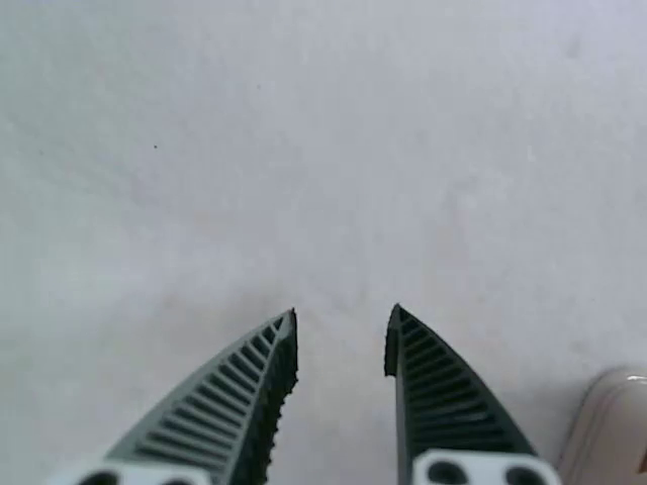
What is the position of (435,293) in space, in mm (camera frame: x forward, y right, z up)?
(154, 41, -19)

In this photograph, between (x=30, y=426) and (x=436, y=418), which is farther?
(x=30, y=426)

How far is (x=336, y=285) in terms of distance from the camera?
15.0cm

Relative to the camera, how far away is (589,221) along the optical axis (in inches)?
6.07

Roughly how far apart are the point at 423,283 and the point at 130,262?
0.094m

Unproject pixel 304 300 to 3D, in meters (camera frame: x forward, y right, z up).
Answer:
(0.150, -0.003, -0.021)

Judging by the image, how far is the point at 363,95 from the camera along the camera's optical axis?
0.142 m

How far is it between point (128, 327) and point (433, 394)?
0.097 m

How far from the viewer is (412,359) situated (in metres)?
0.112

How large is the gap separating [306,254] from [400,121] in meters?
0.051

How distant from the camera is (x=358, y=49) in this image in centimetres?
14.0

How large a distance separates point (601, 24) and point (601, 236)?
0.068m

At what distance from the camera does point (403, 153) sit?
0.478 ft

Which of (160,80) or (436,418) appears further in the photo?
(160,80)

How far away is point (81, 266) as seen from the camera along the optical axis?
143 mm

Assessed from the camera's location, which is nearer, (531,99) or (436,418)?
(436,418)

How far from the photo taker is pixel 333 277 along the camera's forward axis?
15.0 cm

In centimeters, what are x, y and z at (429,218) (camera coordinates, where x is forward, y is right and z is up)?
(15.0, 3.8, 0.6)

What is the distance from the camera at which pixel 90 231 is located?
14.1 centimetres

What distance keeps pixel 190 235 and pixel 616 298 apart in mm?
146

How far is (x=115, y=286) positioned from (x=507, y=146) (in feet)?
0.433
